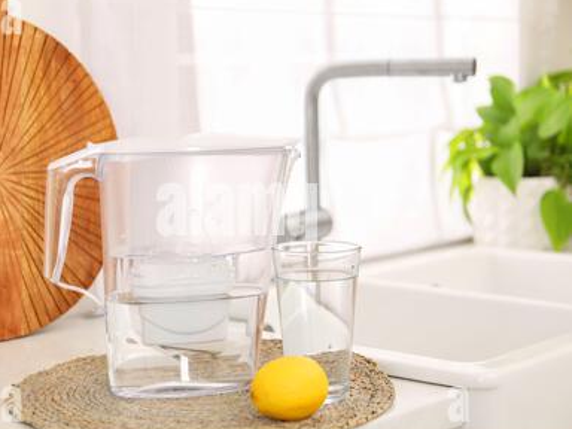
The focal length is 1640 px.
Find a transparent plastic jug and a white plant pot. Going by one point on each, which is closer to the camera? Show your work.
Transparent plastic jug: at (176, 256), depth ≈ 154.5 cm
White plant pot: at (510, 213), depth ≈ 242.3 cm
Depths: 154.5 < 242.3
Closer to the camera: transparent plastic jug
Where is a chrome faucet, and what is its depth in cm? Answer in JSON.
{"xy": [346, 70], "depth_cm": 207.9}
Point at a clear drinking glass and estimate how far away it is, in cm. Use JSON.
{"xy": [319, 304], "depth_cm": 153.7}
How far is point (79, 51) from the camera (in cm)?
190.5
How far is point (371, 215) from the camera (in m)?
2.357
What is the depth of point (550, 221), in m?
2.370
